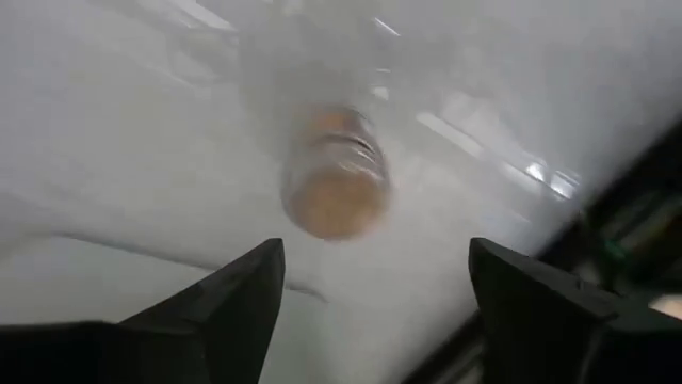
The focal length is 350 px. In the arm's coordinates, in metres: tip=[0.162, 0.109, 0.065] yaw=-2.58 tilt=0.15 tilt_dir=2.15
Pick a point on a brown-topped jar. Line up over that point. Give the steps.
Brown-topped jar: pixel (333, 184)
Going straight down, the gripper lands at: (374, 209)
Offset right in the image ≈ -0.016 m
Offset up in the image ≈ 0.011 m
Image right, in the arm's axes = (cos(yaw), sin(yaw)) = (cos(-2.58), sin(-2.58)) = (-0.846, -0.533)
Image up, in the arm's axes = (-sin(yaw), cos(yaw)) = (0.533, -0.846)
Move = offset right × image right + offset up × image up = -0.016 × (-0.846, -0.533) + 0.011 × (0.533, -0.846) = (0.019, -0.001) m
New position = tip + move = (0.162, 0.109) + (0.019, -0.001) = (0.181, 0.108) m
Distance to move = √(0.019² + (-0.001)²) = 0.019 m
Lined up to begin with (within 0.02 m)? 0.019 < 0.02, so yes
